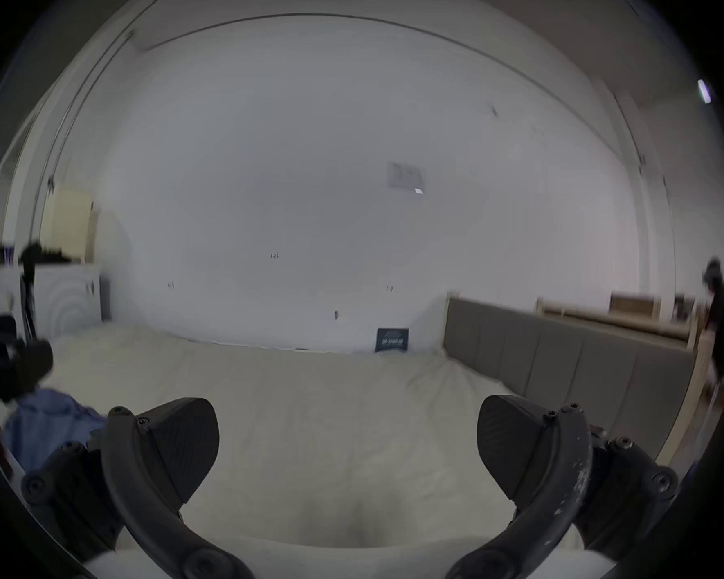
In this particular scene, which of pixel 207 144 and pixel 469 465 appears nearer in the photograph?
pixel 469 465

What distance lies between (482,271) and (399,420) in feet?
3.570

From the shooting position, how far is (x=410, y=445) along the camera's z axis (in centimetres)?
45.3

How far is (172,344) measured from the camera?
822 millimetres

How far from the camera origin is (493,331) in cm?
78.4

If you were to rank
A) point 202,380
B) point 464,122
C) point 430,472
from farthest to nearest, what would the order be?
1. point 464,122
2. point 202,380
3. point 430,472

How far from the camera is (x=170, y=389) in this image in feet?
1.626

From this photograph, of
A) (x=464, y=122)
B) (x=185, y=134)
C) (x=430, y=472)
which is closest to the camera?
(x=430, y=472)

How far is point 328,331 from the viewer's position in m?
1.191

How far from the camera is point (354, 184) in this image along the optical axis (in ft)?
3.792

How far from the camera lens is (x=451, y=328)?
1118mm

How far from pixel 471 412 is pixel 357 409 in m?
0.331

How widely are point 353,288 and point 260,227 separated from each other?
58.3 cm

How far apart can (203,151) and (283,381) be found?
1.341 metres

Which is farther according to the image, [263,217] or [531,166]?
[531,166]

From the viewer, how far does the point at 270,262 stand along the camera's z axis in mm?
1122

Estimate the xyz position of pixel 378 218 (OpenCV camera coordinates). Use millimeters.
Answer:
(92, -375, 1190)

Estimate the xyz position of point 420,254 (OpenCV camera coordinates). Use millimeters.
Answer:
(320, -188, 1238)

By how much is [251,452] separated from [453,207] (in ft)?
4.706

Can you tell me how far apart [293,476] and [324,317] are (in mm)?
876

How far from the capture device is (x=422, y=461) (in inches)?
15.74

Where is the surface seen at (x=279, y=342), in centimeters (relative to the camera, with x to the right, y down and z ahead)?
(-43.0, 28.3, 115.5)
